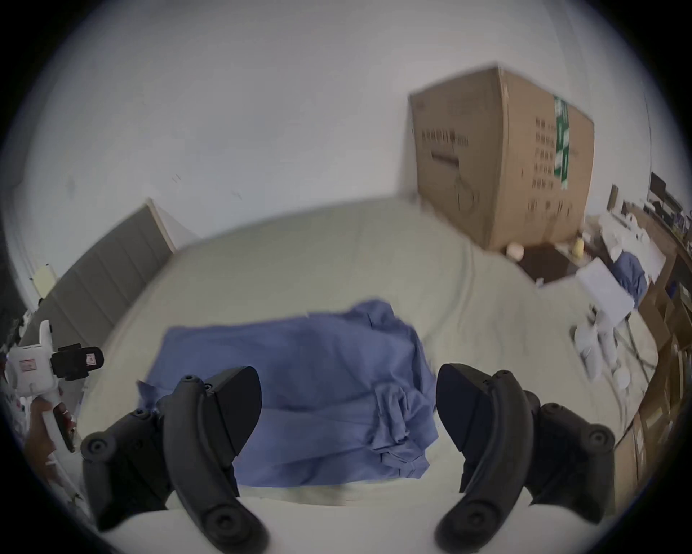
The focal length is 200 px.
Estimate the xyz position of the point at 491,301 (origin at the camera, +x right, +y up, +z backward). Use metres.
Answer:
(0.307, -0.051, -0.359)

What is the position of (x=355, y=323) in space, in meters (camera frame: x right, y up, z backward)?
(0.016, -0.075, -0.332)

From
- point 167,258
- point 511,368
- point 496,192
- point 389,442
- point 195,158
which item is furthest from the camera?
point 167,258

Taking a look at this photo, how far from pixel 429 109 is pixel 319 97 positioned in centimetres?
46.8

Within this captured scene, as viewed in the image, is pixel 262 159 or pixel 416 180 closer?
pixel 262 159

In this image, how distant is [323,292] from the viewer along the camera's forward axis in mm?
473

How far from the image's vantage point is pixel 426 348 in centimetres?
31.8

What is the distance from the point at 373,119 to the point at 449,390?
1014 mm

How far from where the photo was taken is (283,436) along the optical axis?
0.230 meters

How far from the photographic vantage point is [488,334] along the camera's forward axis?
30.7 centimetres

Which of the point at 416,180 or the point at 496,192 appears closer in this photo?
the point at 496,192

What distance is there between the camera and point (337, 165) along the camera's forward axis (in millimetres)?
872

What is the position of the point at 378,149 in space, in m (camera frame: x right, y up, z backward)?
(0.156, 0.602, -0.834)

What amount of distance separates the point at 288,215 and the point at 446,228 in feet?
2.347

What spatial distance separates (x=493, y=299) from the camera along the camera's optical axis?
36.3 centimetres

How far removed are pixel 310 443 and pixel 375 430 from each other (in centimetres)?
9.3

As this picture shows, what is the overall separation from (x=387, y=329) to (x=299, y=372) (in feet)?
0.539

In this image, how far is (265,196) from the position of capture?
932 mm

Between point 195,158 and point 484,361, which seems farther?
point 195,158

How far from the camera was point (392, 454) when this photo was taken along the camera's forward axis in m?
0.190

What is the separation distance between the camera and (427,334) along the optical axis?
0.339m

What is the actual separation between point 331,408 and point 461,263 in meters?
0.443

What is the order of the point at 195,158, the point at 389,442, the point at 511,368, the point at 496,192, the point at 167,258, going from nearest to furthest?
the point at 389,442 → the point at 511,368 → the point at 496,192 → the point at 195,158 → the point at 167,258
